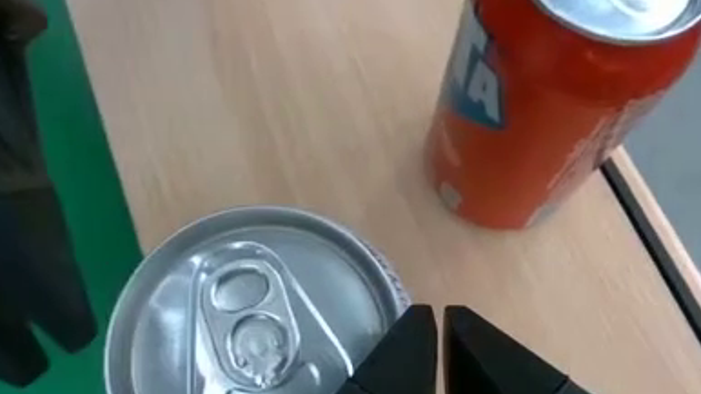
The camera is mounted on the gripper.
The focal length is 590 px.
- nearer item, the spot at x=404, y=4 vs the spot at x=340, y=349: the spot at x=340, y=349
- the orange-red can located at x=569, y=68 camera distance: 5.8 in
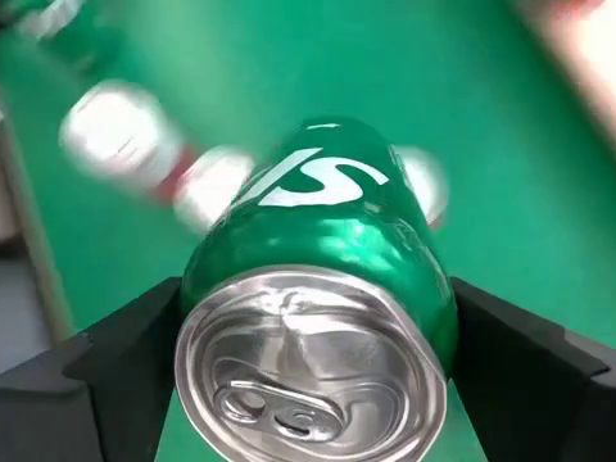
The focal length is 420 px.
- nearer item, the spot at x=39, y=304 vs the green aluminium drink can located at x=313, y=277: the green aluminium drink can located at x=313, y=277
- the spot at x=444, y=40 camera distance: 16.1 in
